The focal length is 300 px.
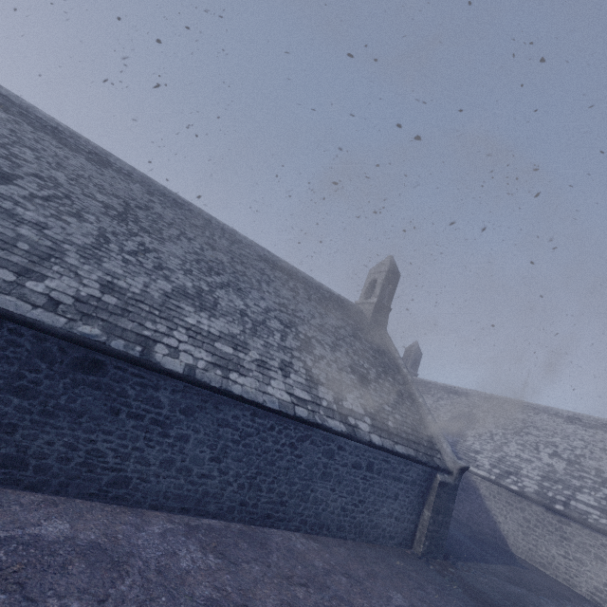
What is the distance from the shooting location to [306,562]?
7.06m

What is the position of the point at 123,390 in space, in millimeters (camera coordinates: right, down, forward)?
(-3817, 1843, 6445)

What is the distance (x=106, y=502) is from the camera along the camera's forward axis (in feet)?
20.4

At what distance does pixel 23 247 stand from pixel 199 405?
5.16 m

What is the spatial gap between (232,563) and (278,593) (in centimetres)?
101

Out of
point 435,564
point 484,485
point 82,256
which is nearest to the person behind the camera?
point 82,256

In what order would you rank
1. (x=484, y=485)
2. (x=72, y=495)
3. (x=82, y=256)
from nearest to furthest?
(x=72, y=495) → (x=82, y=256) → (x=484, y=485)

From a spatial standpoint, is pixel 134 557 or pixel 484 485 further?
pixel 484 485

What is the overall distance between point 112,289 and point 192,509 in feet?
18.0

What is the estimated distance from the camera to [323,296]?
15.7m

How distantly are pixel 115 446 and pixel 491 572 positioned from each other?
1417 cm

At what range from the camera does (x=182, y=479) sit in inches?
274

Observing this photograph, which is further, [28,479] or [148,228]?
[148,228]

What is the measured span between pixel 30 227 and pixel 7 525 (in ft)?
19.7

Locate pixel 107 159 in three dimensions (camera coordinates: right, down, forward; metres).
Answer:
(-7.61, -5.58, 11.79)

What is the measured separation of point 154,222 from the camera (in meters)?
10.6

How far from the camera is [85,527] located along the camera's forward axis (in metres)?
5.34

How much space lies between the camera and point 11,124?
966 centimetres

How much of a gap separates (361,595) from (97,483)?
6.17m

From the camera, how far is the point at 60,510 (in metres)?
5.49

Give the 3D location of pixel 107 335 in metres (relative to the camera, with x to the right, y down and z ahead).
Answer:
(-4.11, 0.67, 6.37)

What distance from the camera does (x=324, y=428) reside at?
28.6 feet

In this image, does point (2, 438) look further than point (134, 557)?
Yes
